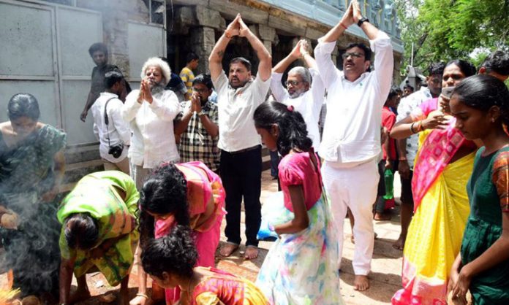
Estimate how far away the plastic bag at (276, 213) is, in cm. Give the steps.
Edges: (280, 191), (272, 240)
Real span ≈ 30.2 cm
Span in pixels = √((280 - 272)² + (240 - 191)²) = 50 px
Focal length ≈ 400 px
Distance from the camera = focal length × real span / span in pixels = 400 × 30.2 / 50 = 241.6 cm
